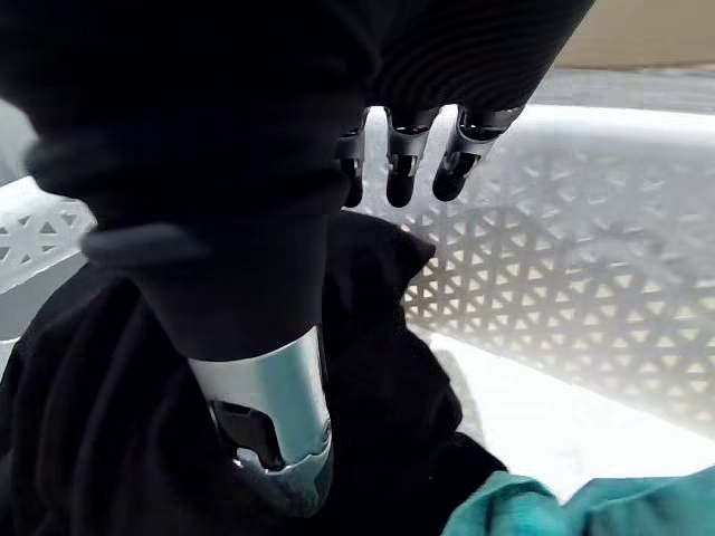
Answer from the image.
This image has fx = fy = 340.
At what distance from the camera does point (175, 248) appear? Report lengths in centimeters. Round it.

roughly 5 centimeters

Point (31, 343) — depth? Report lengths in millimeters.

roughly 120 millimeters

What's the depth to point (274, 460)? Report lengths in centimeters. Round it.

roughly 8 centimeters

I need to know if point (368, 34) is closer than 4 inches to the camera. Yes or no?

yes

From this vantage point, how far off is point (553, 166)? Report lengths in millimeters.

roughly 146 millimeters

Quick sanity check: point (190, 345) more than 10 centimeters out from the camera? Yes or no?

no

